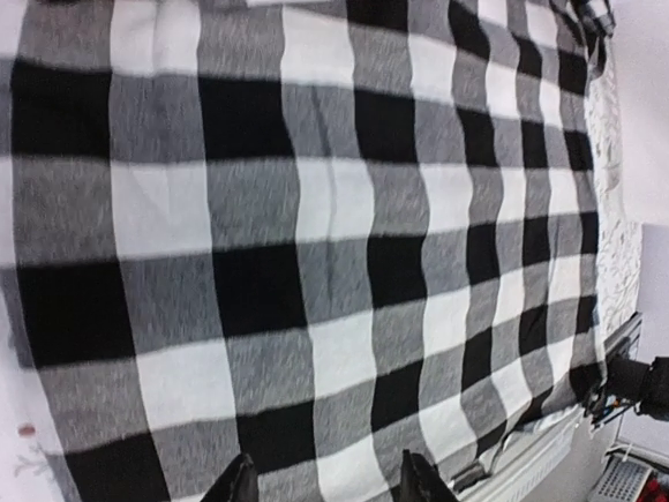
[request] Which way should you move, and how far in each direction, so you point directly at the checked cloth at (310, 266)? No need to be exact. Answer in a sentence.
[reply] The offset is 1 cm to the left and 1 cm up.
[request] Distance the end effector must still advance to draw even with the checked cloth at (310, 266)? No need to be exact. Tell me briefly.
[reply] Approximately 10 cm.
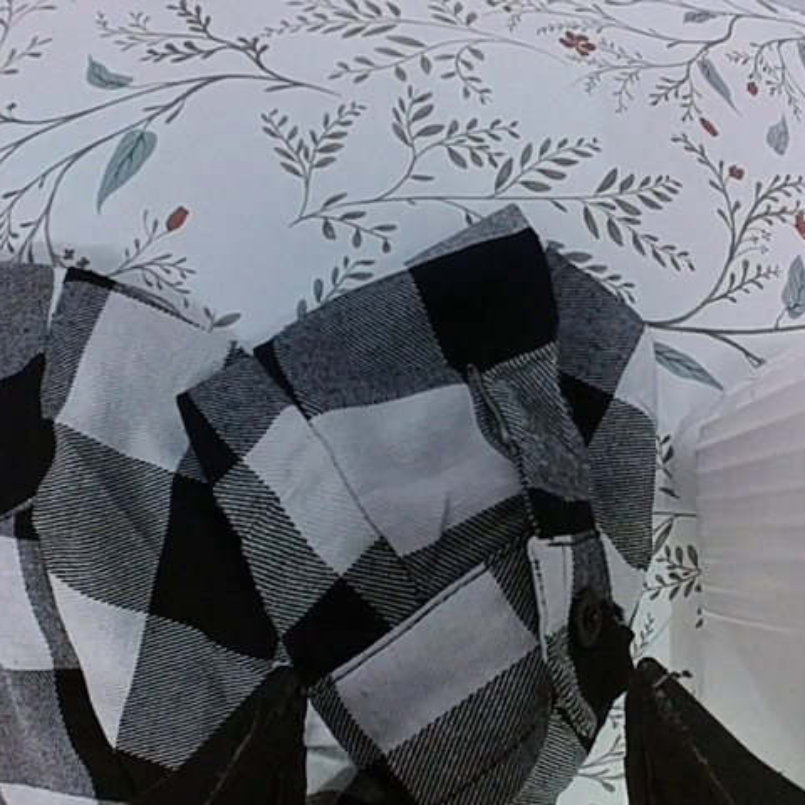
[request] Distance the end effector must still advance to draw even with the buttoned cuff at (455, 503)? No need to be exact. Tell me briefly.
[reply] Approximately 5 cm.
